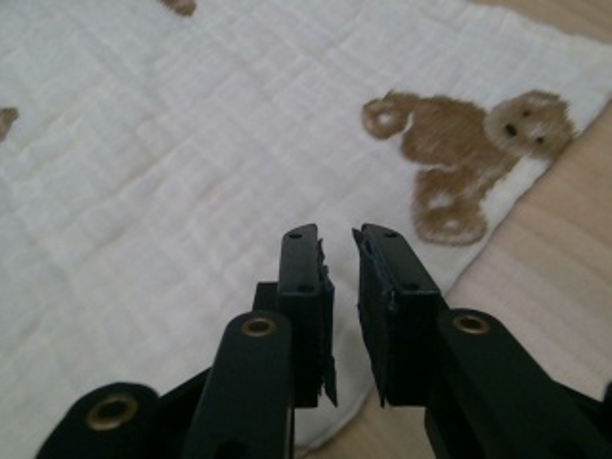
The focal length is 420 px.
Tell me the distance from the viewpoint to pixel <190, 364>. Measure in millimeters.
123

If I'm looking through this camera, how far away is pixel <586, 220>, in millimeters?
134

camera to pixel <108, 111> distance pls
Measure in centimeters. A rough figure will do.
17

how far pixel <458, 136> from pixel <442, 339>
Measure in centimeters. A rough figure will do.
11

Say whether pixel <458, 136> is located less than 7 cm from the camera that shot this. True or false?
False.

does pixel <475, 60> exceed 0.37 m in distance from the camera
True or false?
False.

